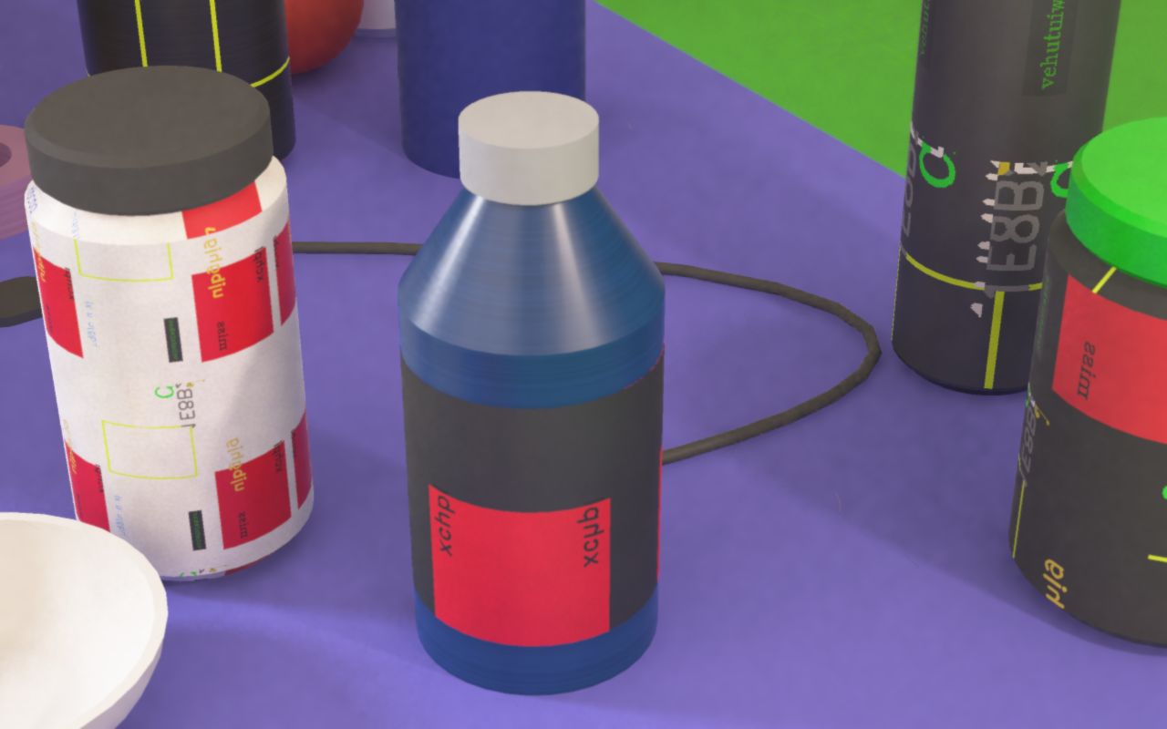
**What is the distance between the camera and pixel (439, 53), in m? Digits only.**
0.682

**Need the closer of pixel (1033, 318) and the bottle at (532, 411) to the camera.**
bottle at (532, 411)

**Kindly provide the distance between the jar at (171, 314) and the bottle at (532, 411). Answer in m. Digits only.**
0.093

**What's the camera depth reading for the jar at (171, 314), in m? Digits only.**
0.455

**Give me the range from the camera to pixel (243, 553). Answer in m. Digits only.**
0.495

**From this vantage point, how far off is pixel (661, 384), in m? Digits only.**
0.445

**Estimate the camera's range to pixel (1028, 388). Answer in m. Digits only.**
0.483

